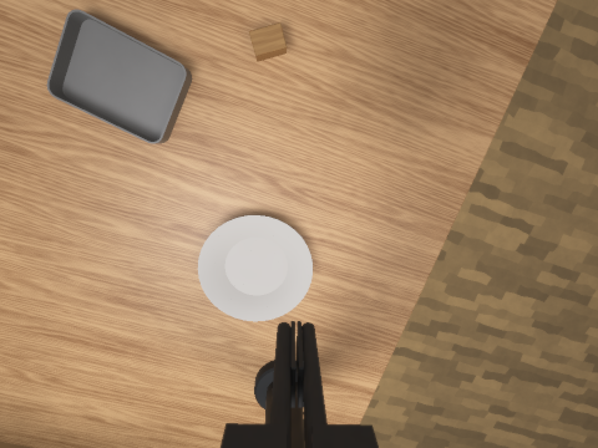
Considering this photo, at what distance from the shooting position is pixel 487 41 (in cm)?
39.0

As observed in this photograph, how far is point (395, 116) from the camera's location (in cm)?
40.6

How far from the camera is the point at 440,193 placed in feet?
1.432

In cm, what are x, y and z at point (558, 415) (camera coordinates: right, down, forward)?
(135.6, 99.8, 168.2)

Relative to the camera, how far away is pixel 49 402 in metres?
0.484

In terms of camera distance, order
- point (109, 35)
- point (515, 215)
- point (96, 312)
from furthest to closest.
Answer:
point (515, 215) → point (96, 312) → point (109, 35)

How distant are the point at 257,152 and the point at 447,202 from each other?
26.8cm

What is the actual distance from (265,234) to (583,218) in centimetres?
160.5

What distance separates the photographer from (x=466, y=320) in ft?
4.905

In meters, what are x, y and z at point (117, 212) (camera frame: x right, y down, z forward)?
(-0.240, -0.016, 0.415)

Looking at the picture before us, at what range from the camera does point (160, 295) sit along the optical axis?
0.450 meters

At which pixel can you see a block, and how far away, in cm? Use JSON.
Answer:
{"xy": [268, 41], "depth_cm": 34.9}

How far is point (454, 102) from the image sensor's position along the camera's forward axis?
406 mm

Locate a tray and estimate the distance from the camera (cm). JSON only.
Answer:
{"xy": [117, 79], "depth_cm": 37.1}

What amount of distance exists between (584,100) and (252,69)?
1503 mm

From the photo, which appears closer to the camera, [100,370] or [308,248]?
[308,248]

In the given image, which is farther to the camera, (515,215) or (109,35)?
(515,215)

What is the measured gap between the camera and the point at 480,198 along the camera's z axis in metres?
1.343

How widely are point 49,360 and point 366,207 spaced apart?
0.516 m

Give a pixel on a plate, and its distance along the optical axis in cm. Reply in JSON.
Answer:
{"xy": [254, 268], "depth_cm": 44.3}
